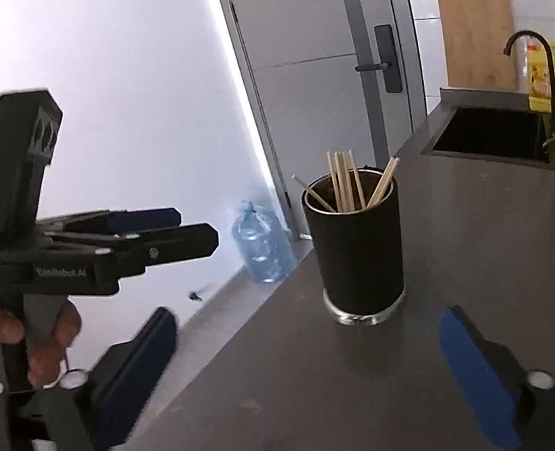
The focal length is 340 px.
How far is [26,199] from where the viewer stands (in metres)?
0.147

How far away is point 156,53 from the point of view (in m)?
1.297

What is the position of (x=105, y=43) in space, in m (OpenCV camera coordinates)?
(-0.731, -0.744, 1.108)

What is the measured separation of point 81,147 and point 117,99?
25.0 centimetres

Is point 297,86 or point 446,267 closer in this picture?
point 446,267

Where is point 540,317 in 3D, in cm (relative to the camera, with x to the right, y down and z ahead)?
(32.0, 11.6, 30.6)

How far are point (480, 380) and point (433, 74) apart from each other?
126.8 centimetres

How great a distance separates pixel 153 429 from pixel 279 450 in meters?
0.166

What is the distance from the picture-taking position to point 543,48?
686mm

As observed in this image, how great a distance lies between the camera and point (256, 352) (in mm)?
415

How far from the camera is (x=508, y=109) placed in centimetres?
86.6

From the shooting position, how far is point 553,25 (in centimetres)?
64.7

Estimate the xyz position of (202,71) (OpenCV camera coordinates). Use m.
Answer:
(-0.379, -0.754, 1.499)

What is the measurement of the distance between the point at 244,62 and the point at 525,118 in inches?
52.24

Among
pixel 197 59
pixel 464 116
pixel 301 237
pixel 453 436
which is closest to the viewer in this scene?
pixel 453 436

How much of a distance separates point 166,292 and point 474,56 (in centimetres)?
167.4

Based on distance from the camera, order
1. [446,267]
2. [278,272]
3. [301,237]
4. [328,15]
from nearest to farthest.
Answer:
[446,267]
[328,15]
[278,272]
[301,237]

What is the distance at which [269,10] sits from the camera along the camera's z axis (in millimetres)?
1316

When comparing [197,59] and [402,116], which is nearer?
[402,116]

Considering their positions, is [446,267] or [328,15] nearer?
[446,267]

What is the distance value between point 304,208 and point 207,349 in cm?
141.3

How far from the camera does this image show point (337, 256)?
14.21 inches

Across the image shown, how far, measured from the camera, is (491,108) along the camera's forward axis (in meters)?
0.904
